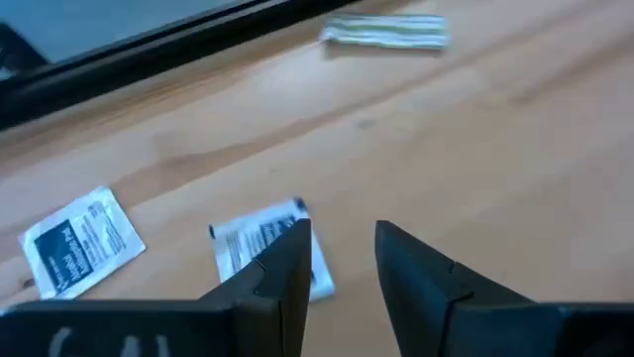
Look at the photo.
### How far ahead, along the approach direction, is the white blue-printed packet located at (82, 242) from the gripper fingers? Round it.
about 5cm

